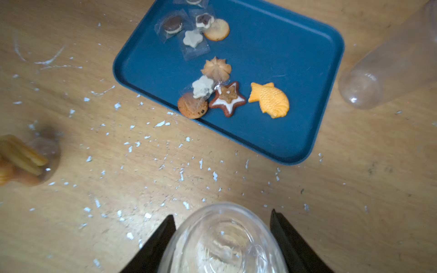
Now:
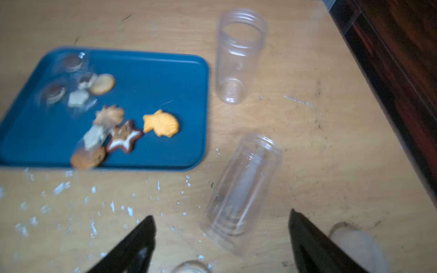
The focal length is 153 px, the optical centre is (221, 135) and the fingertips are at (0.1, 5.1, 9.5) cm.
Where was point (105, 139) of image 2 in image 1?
[211, 94]
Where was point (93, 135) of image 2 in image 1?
[202, 86]
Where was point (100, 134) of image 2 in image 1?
[209, 88]
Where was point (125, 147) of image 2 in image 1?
[227, 111]
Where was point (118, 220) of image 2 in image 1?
[203, 180]
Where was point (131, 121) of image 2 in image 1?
[237, 83]
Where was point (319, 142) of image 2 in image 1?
out of view
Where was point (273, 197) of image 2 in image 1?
[371, 243]
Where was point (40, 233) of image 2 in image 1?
[141, 158]
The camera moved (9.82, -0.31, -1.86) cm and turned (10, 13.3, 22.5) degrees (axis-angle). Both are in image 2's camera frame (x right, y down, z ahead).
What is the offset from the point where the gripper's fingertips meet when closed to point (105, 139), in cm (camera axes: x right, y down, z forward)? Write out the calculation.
Match in image 1: (211, 94)
Lens distortion: small
Corrected for the turn = (211, 94) rotated by (-10, -13.3, -22.5) degrees = (165, 134)
Shift in x = 165 - 105 = 60 px
Pixels from centre = 165 - 221 = -56 px
Depth = (focal length · move right - pixels from centre · move ahead) / shift = (153 · 9.82 - (-56) · (-1.86)) / 60 = (1502.46 - 104.16) / 60 = 1398.3 / 60 = 23.3 cm
Right of the camera = (x - centre x) · depth / focal length = (105 - 221) · 23.3 / 153 = -17.7 cm
Down from the camera = (y - centre y) · depth / focal length = (139 - 135) · 23.3 / 153 = 0.6 cm
From the fingertips = (right, down, depth) - fingertips = (-17.7, 0.6, 23.3) - (0.1, 5.1, 9.5) = (-17.8, -4.5, 13.8) cm
Would closing now pinch that exact spot? no
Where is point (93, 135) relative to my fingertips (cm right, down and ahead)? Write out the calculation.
Match in image 1: (202, 86)
Lens distortion: small
Corrected for the turn = (202, 86) rotated by (-10, -13.3, -22.5) degrees = (153, 130)
Shift in x = 153 - 93 = 60 px
Pixels from centre = 153 - 221 = -68 px
Depth = (focal length · move right - pixels from centre · move ahead) / shift = (153 · 9.82 - (-68) · (-1.86)) / 60 = (1502.46 - 126.48) / 60 = 1375.98 / 60 = 22.9 cm
Right of the camera = (x - centre x) · depth / focal length = (93 - 221) · 22.9 / 153 = -19.2 cm
Down from the camera = (y - centre y) · depth / focal length = (135 - 135) · 22.9 / 153 = 0.0 cm
From the fingertips = (right, down, depth) - fingertips = (-19.2, 0.0, 22.9) - (0.1, 5.1, 9.5) = (-19.3, -5.1, 13.4) cm
Would closing now pinch that exact spot? no
